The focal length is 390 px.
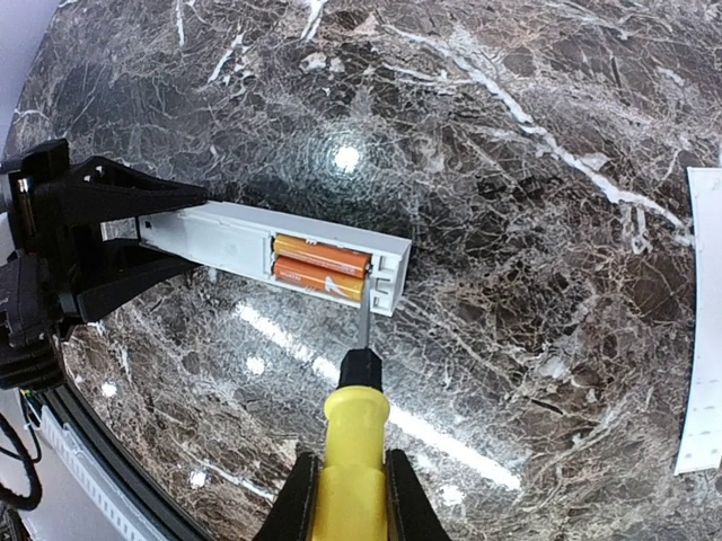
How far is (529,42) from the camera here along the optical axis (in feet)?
0.50

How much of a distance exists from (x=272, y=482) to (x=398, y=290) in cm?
15.1

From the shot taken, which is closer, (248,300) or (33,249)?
(33,249)

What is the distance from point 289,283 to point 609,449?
176mm

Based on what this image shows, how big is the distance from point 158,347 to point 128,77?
22.5 centimetres

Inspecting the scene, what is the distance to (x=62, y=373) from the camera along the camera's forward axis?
102 mm

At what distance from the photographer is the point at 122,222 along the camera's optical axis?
244 millimetres

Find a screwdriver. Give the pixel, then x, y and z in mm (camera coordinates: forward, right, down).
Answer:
[352, 440], at (89, 1, 41)

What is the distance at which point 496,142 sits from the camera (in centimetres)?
16.3

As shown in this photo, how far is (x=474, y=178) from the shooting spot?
0.17 m

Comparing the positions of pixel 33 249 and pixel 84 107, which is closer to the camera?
pixel 33 249

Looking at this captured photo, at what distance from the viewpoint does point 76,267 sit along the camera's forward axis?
16.3cm

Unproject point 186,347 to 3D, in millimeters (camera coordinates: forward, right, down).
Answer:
(235, -107, 50)

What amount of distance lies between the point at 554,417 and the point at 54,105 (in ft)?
1.71

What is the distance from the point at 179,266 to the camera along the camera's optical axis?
0.19m

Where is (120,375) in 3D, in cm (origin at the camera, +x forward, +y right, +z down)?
(26.7, -18.6, 8.4)

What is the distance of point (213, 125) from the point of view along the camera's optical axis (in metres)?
0.22
